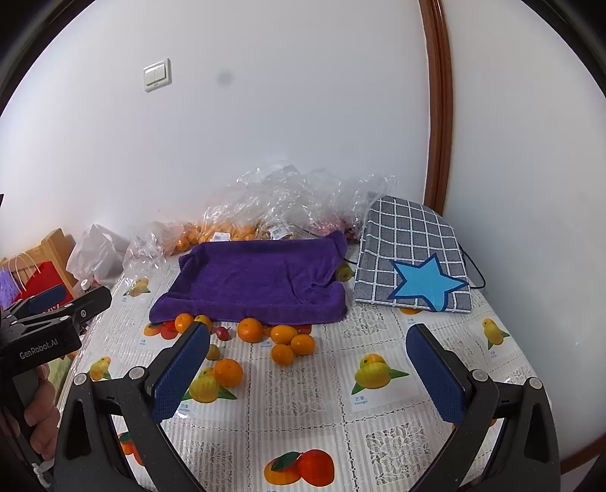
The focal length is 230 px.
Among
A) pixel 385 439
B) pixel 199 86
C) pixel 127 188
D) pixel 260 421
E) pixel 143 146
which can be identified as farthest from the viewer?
pixel 127 188

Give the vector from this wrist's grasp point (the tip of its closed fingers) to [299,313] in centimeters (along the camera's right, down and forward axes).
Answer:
(-1.4, 5.6, 24.3)

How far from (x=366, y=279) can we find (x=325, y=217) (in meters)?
0.20

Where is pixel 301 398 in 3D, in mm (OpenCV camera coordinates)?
(-8, 191, 274)

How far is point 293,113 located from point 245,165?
0.653 ft

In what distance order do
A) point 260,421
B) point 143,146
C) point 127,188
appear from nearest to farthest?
point 260,421
point 143,146
point 127,188

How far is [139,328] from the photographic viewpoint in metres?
0.37

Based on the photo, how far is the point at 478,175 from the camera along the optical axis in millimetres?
463

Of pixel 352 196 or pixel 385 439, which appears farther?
pixel 352 196

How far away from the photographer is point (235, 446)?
21.4 cm

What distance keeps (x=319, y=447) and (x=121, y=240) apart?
0.91 m

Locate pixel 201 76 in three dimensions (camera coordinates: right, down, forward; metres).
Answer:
(-0.285, -0.489, 0.440)

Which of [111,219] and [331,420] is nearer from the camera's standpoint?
[331,420]

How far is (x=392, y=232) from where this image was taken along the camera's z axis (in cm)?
51.8

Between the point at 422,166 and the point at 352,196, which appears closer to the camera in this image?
the point at 352,196

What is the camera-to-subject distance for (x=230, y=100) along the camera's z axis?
1.630ft

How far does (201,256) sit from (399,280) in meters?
0.45

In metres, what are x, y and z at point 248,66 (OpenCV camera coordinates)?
(-0.156, -0.503, 0.448)

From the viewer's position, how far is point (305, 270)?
19.50 inches

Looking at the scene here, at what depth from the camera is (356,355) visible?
0.33 m

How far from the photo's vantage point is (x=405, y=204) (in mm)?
567

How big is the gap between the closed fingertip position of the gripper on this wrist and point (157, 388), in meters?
0.09

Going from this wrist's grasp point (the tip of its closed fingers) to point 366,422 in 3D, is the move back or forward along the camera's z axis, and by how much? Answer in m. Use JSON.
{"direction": "forward", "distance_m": 0.107}

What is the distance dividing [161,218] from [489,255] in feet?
3.19

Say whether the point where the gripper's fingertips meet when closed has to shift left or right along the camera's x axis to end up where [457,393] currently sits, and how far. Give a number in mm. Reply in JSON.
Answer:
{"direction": "right", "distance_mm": 51}

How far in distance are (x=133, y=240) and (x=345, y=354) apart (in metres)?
0.59

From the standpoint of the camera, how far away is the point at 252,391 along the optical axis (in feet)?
0.93
